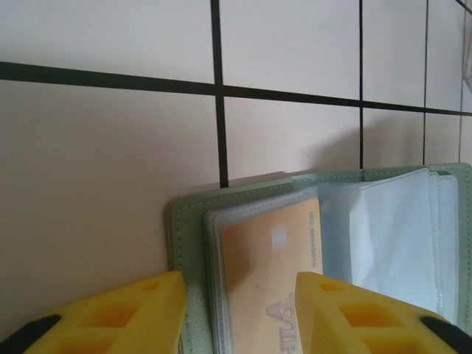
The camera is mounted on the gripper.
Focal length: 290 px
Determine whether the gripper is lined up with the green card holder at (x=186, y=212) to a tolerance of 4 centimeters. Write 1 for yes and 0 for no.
1
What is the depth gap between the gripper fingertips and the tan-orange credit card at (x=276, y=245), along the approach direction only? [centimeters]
1.9 centimeters
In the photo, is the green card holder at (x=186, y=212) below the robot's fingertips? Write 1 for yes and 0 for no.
0
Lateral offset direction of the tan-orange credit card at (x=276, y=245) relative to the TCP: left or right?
right
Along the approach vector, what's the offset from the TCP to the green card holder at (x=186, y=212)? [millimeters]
10 millimeters
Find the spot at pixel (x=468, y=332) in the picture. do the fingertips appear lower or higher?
higher
